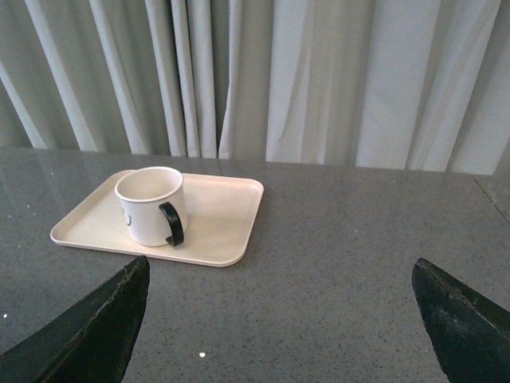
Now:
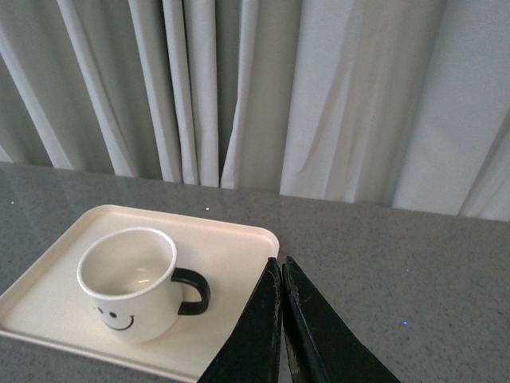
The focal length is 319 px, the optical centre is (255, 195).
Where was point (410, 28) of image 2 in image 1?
out of view
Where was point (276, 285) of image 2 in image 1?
on the gripper
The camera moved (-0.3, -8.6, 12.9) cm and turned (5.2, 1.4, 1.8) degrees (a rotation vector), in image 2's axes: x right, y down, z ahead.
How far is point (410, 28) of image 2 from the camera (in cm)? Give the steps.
In image 1: out of view, so can't triangulate
Estimated depth ≈ 37.1 cm
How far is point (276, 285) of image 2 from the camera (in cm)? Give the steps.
In image 1: it moves with the camera, so can't triangulate
Estimated depth ≈ 8.3 cm
